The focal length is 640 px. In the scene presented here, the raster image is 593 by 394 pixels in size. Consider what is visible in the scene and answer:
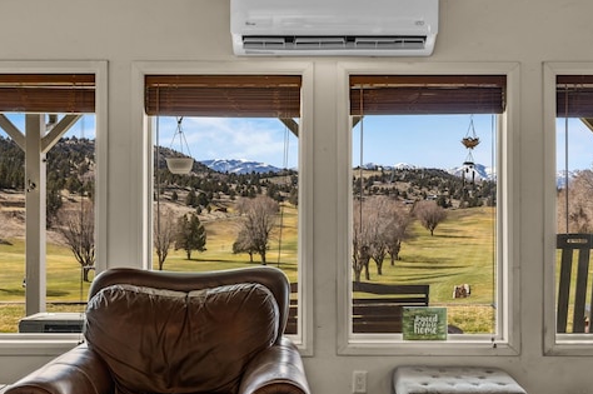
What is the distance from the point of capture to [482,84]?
334cm

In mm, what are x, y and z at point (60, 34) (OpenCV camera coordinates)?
(-1228, -848, 3358)

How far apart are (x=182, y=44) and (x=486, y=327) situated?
7.31 feet

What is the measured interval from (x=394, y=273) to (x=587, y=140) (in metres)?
1.27

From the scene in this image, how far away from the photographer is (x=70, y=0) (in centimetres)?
336

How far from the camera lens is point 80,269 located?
3513 mm

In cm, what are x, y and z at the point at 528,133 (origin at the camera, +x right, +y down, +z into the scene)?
(122, -33, 330)

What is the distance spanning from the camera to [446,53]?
330 cm

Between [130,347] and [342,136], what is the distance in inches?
57.9

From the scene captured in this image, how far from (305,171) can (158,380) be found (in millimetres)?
1272

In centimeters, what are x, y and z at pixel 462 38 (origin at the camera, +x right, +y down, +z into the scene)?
(87, -83, 329)

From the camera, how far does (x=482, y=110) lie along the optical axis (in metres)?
3.40

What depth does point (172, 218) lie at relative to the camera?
3.49 m

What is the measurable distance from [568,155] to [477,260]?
0.75m

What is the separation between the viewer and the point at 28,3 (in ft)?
11.0

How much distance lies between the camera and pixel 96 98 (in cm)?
336

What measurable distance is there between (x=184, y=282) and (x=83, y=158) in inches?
40.5

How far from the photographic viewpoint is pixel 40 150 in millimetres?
3524
